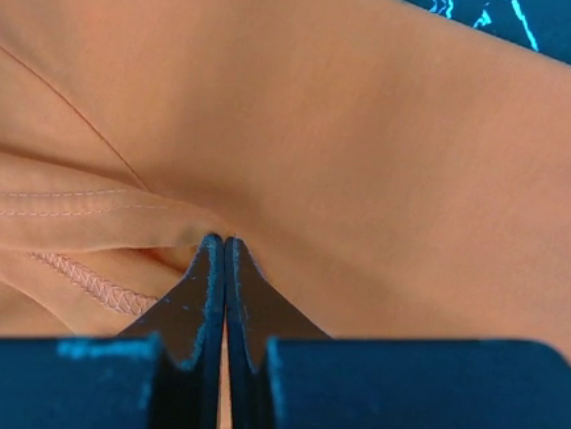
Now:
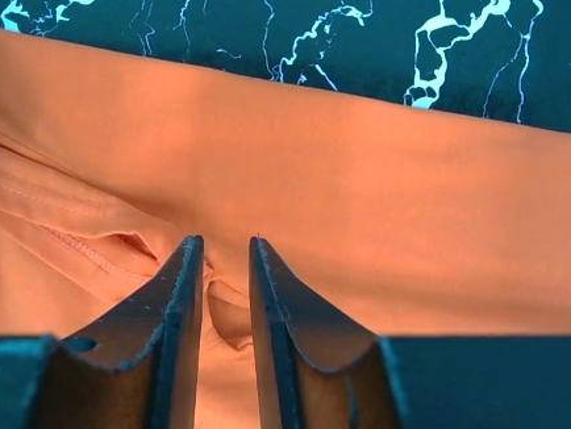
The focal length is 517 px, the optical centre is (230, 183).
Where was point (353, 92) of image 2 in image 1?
[563, 60]
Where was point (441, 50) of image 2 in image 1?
out of view
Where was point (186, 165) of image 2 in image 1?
[261, 127]
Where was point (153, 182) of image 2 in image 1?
[203, 144]
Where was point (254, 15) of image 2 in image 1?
out of view
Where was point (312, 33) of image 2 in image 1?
out of view
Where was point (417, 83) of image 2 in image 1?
out of view
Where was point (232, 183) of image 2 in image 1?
[331, 172]
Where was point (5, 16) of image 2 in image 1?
out of view
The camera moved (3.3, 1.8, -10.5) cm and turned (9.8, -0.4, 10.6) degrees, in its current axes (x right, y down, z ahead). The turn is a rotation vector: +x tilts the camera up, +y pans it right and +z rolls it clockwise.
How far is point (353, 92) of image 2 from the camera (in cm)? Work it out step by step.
Match in image 1: (563, 60)
Lens distortion: small
With the camera's turn undone = (563, 60) rotated by (-9.8, 0.4, -10.6) degrees = (537, 93)
Disparity in x = 537 - 353 = 184 px
Pixels from centre = 537 - 230 = 307 px
Depth = (focal length * move right - pixels from centre * move ahead) / disparity = (517 * 3.3 - 307 * (-10.5)) / 184 = (1706.1 - (-3223.5)) / 184 = 4929.6 / 184 = 26.8 cm
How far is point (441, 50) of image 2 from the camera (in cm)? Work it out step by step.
Match in image 1: out of view, so can't triangulate
Estimated depth ~ 26.1 cm
